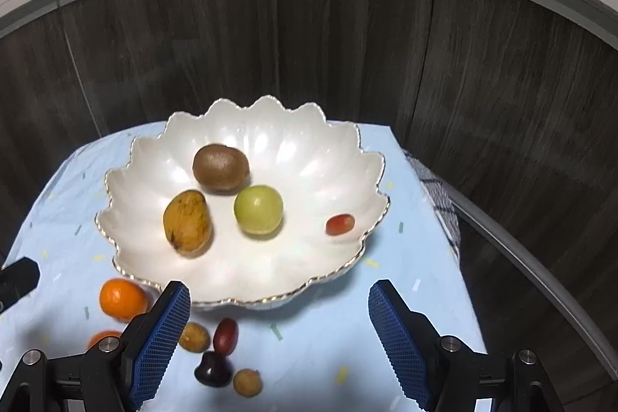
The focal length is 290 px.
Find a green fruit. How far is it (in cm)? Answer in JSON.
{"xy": [258, 209], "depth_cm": 26.5}
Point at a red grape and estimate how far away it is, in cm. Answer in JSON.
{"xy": [340, 224], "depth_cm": 26.9}
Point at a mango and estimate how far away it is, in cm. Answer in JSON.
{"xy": [187, 221], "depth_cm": 26.1}
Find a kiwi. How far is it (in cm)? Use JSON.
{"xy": [221, 169], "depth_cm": 30.8}
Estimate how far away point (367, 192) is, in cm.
27.1
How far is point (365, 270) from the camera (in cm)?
26.4
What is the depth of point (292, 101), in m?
0.680
